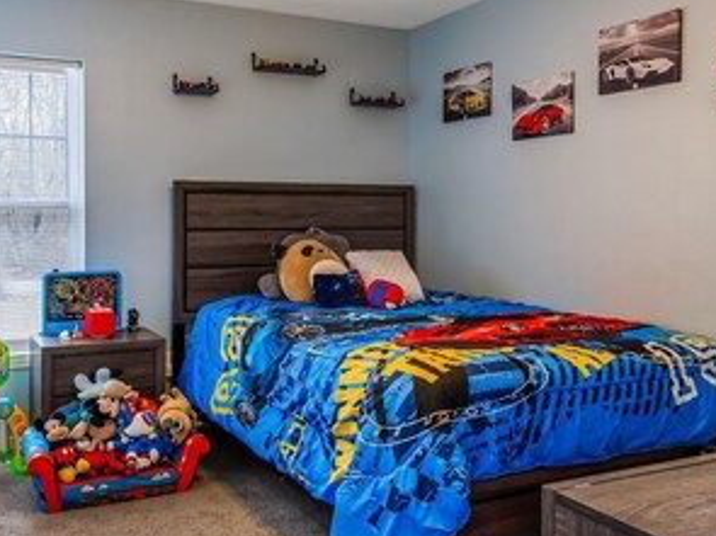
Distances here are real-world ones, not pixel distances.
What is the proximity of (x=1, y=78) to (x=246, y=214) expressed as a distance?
155 cm

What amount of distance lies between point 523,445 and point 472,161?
7.59 feet

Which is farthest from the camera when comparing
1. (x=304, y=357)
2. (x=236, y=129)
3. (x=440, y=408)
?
(x=236, y=129)

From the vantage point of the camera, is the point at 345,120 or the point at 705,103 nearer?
the point at 705,103

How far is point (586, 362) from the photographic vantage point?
8.23ft

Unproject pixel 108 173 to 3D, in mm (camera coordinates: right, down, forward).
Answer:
(-1401, -530, 3682)

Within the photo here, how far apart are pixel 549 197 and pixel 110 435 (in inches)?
99.1

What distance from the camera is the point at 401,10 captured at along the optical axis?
14.0 feet

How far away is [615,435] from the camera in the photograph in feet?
8.27

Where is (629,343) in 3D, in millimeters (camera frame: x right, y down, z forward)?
(982, 268, 2760)

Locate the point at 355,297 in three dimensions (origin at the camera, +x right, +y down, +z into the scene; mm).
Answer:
(-34, 144, 3657)

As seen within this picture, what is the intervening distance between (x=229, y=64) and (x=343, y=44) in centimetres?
83

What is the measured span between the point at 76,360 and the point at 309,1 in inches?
94.6

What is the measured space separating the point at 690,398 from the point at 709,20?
1.58 meters

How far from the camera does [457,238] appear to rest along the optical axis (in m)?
4.44

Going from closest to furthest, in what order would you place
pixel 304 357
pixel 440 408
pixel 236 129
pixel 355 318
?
1. pixel 440 408
2. pixel 304 357
3. pixel 355 318
4. pixel 236 129

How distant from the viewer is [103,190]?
3.67 meters

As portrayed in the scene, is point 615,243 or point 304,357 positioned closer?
point 304,357

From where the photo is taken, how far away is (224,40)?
4.00m

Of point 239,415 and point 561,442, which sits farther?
point 239,415

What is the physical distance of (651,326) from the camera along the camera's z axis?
10.8 ft

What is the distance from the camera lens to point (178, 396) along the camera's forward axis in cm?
334

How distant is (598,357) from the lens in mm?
2559
